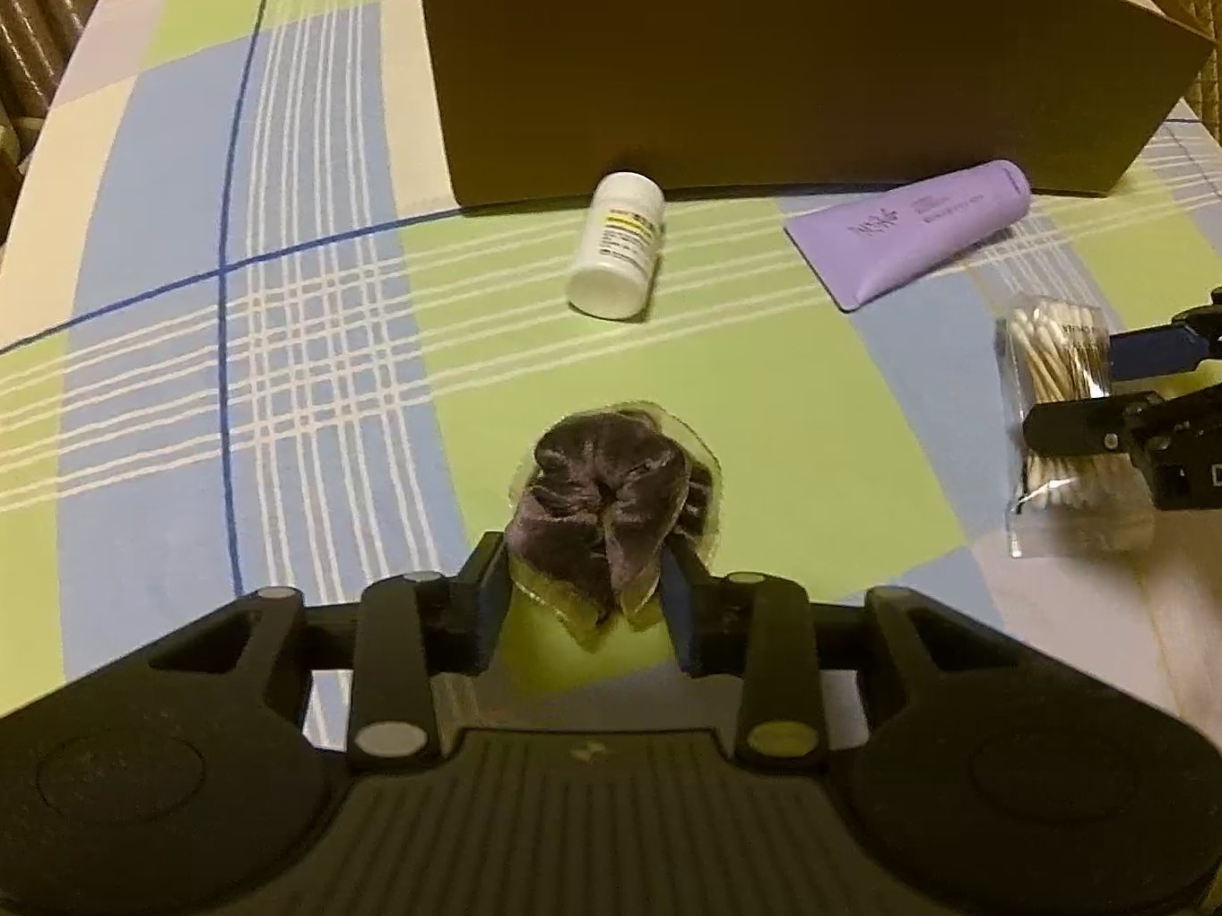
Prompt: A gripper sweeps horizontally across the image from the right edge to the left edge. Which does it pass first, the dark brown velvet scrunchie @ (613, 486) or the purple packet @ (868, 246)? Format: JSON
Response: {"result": "the purple packet"}

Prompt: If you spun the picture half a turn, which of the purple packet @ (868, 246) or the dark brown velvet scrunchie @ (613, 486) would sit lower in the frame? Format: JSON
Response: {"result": "the purple packet"}

